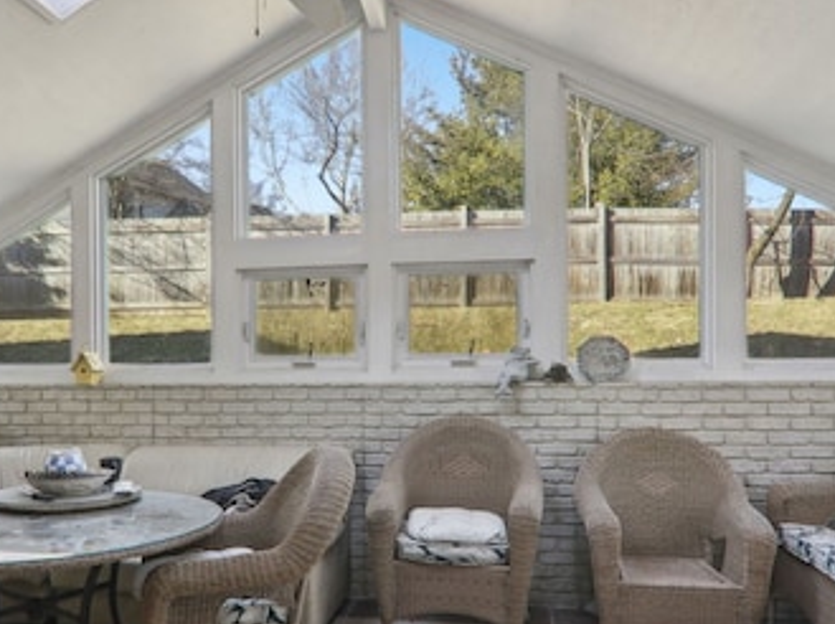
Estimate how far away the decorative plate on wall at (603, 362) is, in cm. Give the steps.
Opposite edges: (576, 359), (630, 359)
Actual size: about 29.3 cm
Size in pixels = 630 - 576 = 54 px
Focal length: about 740 px
Depth = focal length * actual size / size in pixels = 740 * 29.3 / 54 = 401.5 cm
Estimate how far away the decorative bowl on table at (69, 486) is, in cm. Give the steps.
Opposite edges: (25, 481), (115, 480)
Actual size: about 32.4 cm
Size in pixels = sqrt((115 - 25)^2 + (481 - 480)^2) = 90 px
Depth = focal length * actual size / size in pixels = 740 * 32.4 / 90 = 266.4 cm
